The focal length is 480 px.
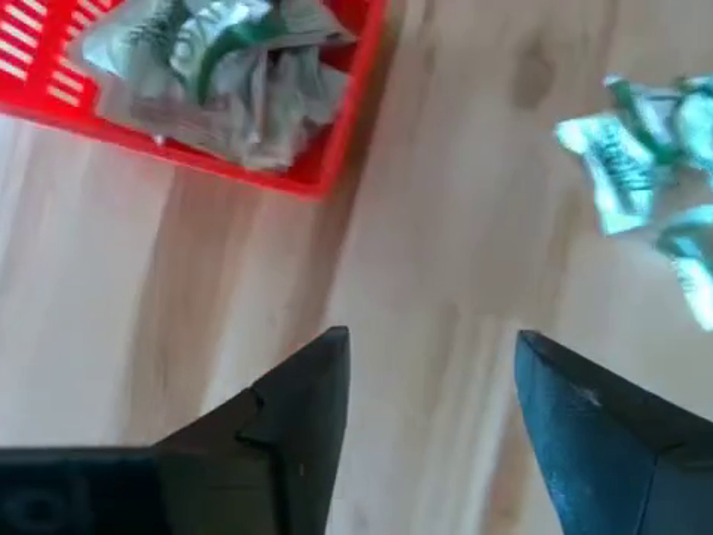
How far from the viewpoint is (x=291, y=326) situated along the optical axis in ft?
0.727

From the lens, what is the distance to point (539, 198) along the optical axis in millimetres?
210

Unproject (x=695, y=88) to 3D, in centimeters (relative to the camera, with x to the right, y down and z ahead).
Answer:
(14.6, -7.7, 19.4)

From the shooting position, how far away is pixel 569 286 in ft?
0.672

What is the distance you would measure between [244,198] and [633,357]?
0.189 m

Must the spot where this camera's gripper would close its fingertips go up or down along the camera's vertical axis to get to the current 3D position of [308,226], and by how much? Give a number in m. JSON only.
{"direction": "up", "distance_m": 0.039}

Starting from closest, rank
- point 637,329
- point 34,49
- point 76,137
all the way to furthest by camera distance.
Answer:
point 637,329 < point 34,49 < point 76,137

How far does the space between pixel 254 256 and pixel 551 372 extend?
6.54 inches

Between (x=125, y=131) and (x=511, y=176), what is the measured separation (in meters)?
0.169

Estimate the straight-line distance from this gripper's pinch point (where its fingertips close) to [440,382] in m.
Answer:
0.108

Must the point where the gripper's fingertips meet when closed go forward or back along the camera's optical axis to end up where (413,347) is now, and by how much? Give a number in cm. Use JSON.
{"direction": "forward", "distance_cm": 10.5}

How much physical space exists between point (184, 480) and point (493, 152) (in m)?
0.203

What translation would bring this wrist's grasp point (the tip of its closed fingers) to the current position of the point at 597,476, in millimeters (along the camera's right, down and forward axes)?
(17, 11, -39)

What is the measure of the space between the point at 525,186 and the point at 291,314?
120mm

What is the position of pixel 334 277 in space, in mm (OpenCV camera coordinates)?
(-9, 4, 220)

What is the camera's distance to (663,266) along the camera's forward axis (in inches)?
7.85

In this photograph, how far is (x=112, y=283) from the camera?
0.235 m

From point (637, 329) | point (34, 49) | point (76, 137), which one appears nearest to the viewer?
point (637, 329)

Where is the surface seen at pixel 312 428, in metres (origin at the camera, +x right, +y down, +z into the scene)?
(-0.006, 0.024, 0.073)

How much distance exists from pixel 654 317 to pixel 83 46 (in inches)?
10.45

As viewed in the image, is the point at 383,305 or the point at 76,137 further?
the point at 76,137

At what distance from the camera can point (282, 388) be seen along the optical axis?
7.8 cm

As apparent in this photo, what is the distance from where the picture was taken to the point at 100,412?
231mm

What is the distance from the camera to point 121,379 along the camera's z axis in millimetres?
231

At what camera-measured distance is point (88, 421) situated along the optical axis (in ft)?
0.760
